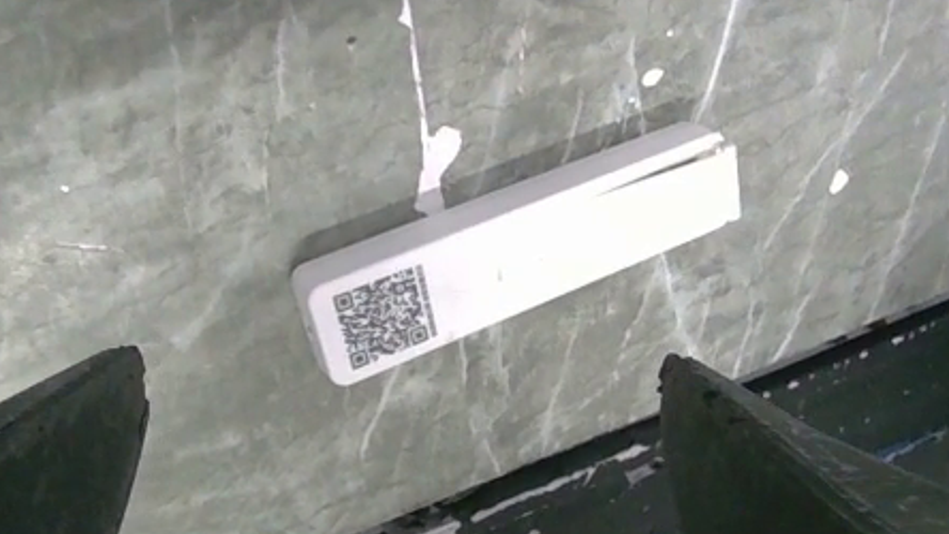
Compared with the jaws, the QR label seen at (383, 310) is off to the left.
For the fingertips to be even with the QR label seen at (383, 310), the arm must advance 81 mm.
